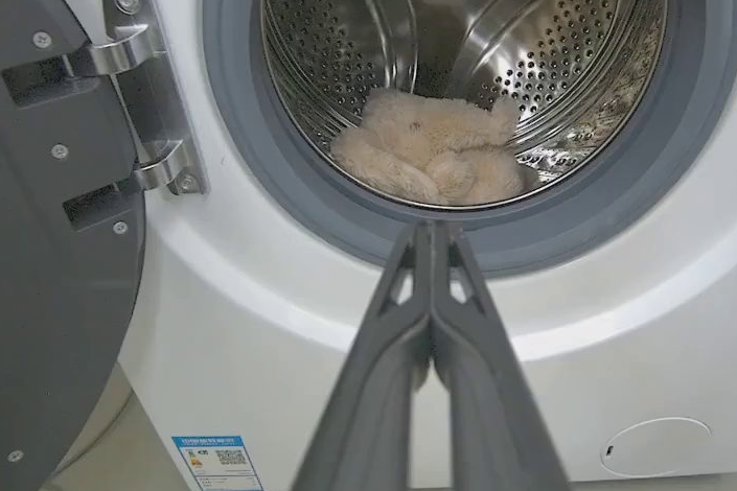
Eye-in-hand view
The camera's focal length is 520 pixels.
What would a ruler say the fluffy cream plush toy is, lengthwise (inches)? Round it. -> About 8 inches.
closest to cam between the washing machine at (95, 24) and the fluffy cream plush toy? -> The washing machine sits closer.
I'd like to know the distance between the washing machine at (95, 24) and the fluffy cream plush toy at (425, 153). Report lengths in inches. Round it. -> 11 inches
